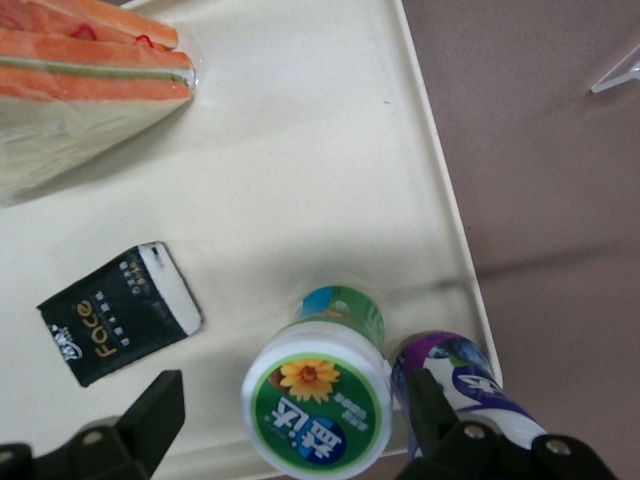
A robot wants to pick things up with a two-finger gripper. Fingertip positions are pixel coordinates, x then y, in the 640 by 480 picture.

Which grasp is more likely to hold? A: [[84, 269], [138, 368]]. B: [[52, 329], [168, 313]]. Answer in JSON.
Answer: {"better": "A", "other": "finger_hits_object"}

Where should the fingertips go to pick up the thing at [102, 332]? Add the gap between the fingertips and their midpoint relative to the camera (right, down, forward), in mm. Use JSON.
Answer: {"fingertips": [[100, 250], [163, 364]], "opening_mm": 76, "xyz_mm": [-112, 39, 222]}

